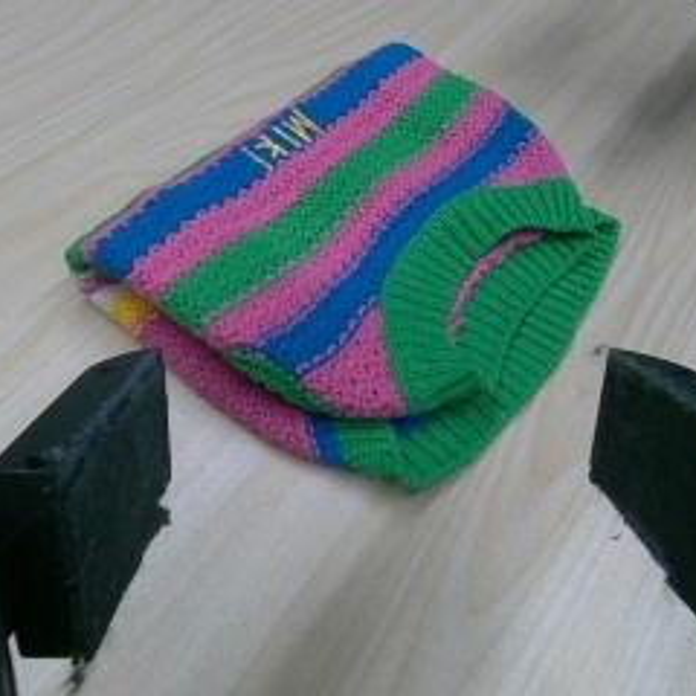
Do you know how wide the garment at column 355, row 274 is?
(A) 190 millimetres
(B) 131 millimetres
B
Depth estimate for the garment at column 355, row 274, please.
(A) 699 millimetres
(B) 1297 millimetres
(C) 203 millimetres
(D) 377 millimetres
C
